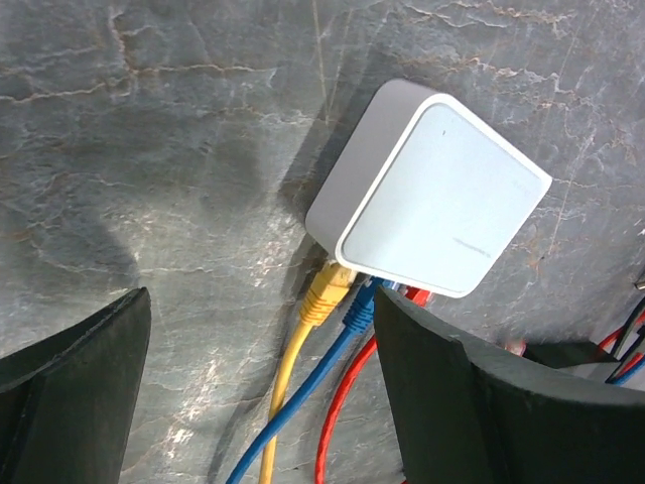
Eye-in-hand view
Tell me how far into the scene the white rectangular plastic switch sits, measured from the camera. I need it in mm. 159mm
What's the lateral misalignment of the white rectangular plastic switch relative to the jaws? I need it in mm. right by 62mm
